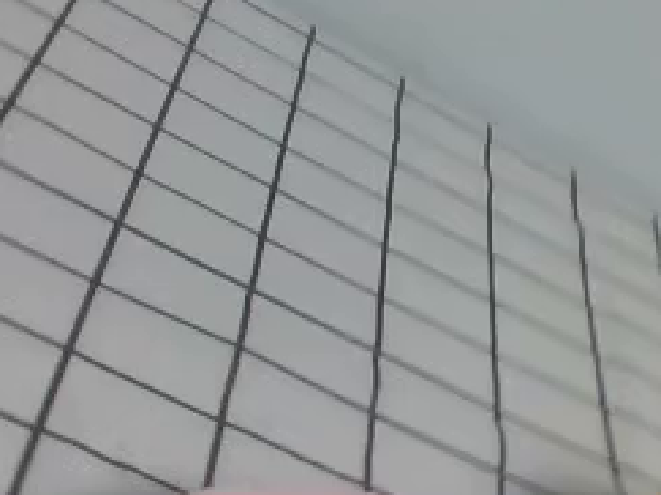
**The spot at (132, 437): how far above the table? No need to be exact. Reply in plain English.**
Its height is 0.00 m.

